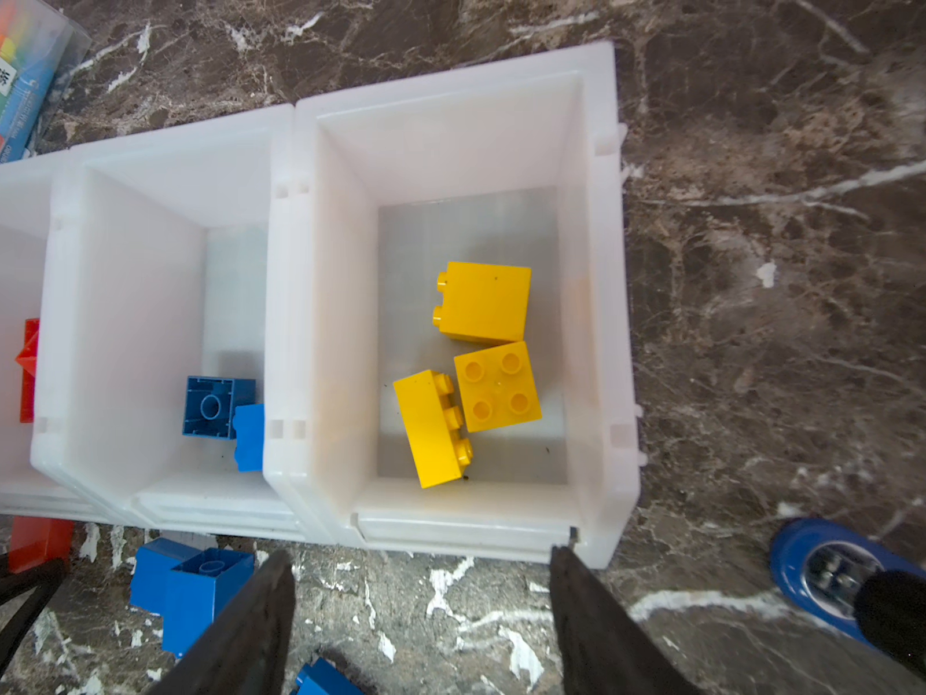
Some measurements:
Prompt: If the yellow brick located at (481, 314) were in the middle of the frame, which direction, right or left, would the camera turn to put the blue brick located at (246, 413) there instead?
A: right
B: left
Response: B: left

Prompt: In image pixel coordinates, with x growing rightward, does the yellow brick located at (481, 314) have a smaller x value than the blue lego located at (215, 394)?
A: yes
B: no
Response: B: no

